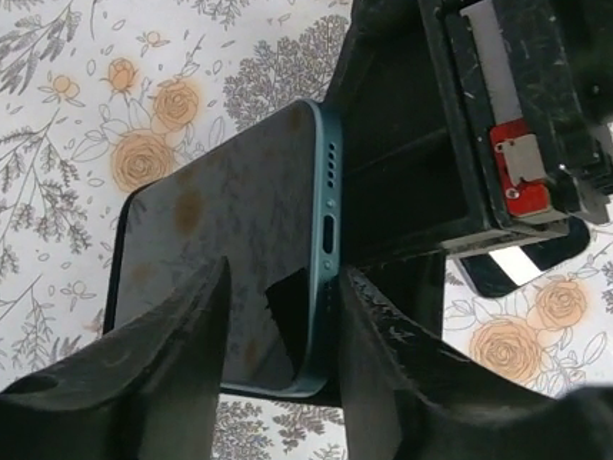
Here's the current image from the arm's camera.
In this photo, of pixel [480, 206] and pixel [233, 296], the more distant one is pixel [233, 296].
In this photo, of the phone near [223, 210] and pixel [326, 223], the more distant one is the phone near [223, 210].
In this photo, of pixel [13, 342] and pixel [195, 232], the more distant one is pixel [13, 342].
